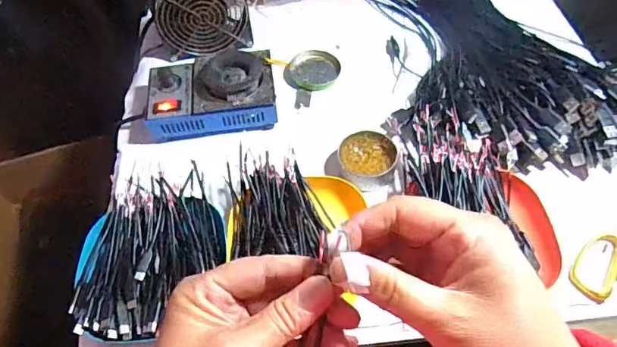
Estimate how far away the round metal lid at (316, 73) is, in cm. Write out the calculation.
Endpoints: (285, 69), (341, 69)
Actual span ≈ 7.4 cm
Span in the image = 341 - 285 = 56 px
Focal length ≈ 470 px
Depth = focal length · actual span / span in the image = 470 · 7.4 / 56 = 62.1 cm
